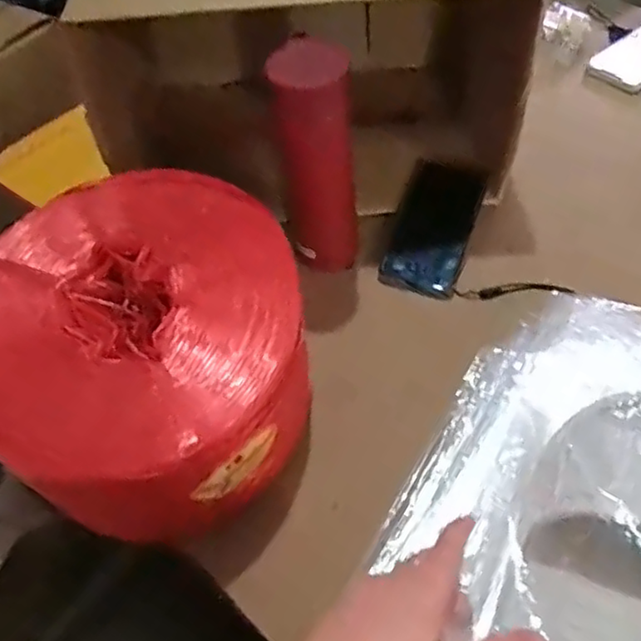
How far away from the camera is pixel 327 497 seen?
53.3 cm

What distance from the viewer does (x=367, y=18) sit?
2.733 feet

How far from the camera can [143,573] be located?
1.967ft

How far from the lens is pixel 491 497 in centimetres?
48.5

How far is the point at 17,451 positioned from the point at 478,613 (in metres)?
0.33

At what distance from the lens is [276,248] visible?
0.53m

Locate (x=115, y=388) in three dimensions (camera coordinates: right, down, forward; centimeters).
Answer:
(-14.2, 4.7, 46.7)

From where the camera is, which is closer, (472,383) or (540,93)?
(472,383)

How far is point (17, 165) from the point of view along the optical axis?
857 millimetres

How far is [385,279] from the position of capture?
650mm

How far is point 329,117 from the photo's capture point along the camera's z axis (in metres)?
0.56

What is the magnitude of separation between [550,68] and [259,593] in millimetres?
749

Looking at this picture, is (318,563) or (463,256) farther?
(463,256)

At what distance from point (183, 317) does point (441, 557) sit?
0.812ft

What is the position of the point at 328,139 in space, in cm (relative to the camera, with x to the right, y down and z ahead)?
(0.7, -15.9, 57.5)

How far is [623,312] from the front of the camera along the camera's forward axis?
0.57 metres

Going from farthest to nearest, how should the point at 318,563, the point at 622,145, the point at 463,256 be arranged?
the point at 622,145
the point at 463,256
the point at 318,563

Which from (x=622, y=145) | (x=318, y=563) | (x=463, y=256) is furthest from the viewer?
(x=622, y=145)

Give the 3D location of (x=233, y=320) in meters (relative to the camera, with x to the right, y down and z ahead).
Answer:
(-0.065, 0.000, 0.495)

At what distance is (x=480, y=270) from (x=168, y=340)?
0.33 meters

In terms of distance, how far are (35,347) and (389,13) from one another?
24.59 inches

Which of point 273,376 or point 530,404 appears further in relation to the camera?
point 530,404

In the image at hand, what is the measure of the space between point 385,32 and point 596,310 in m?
0.50
